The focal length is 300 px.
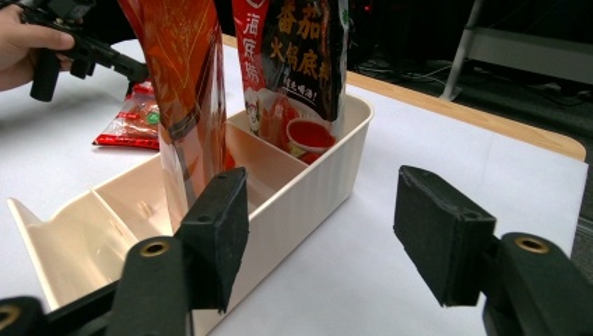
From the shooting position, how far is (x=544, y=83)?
5.608 ft

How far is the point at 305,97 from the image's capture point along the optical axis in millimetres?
221

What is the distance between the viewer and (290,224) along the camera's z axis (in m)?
0.21

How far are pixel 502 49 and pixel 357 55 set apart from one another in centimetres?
83.3

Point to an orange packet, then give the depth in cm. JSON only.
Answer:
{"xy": [185, 84], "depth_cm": 12.7}

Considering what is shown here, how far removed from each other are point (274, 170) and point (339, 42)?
0.13m

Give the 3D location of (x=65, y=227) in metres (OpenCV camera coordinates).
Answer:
(-0.167, 0.042, 0.219)

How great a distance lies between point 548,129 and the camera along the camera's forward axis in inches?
56.46

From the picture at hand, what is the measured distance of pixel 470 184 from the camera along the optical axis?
0.987 feet

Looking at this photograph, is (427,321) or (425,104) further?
(425,104)

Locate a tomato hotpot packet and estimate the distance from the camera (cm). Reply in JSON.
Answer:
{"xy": [301, 63], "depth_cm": 21.4}

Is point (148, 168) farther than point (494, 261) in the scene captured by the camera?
Yes

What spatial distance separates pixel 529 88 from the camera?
171.2 cm

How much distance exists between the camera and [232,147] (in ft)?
1.00

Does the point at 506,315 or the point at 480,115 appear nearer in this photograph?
the point at 506,315

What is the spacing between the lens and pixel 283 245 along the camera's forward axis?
218mm

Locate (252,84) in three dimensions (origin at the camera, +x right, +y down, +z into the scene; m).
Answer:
(-0.040, -0.079, 0.285)

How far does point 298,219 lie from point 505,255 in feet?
0.53

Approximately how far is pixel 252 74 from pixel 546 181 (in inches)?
12.12
